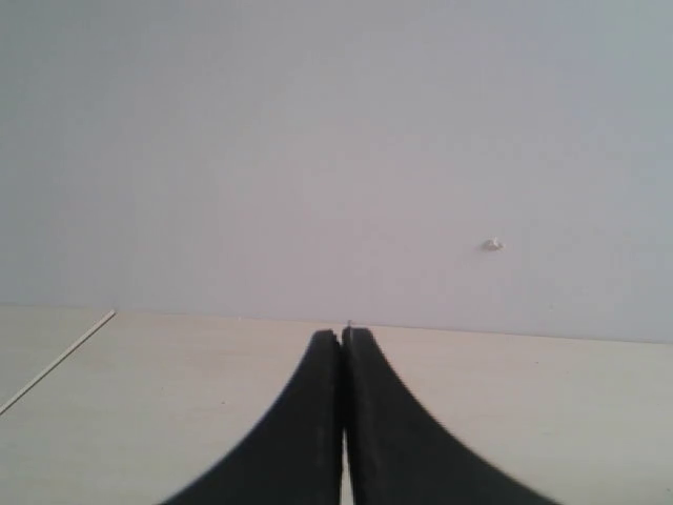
### How far does the spot at 352,32 lie from the point of view of this shot in inches?
23.2 inches

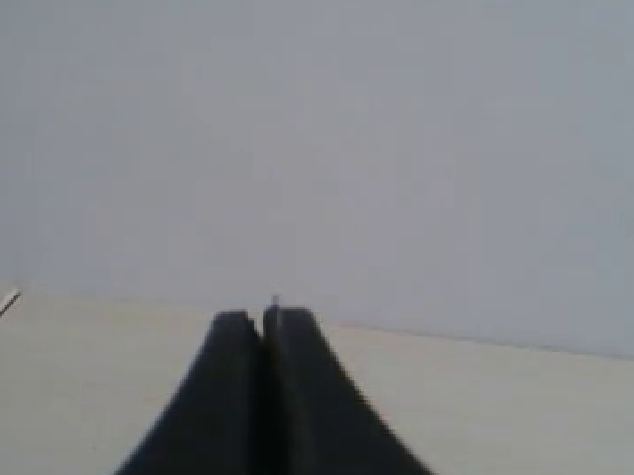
### How far does the spot at 147,256 lie from the point of view of this shot in inches?
29.0 inches

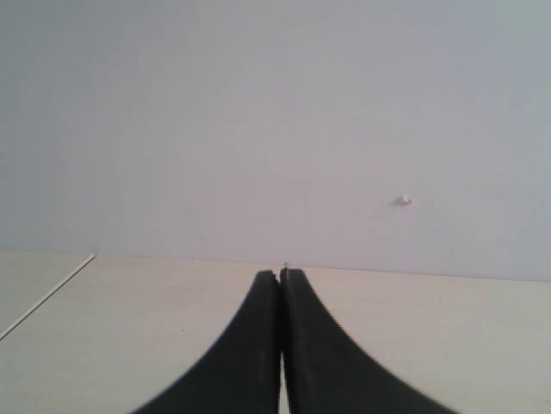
### How far does the spot at 313,215 lie from the point of view of this shot in inches?
27.1 inches

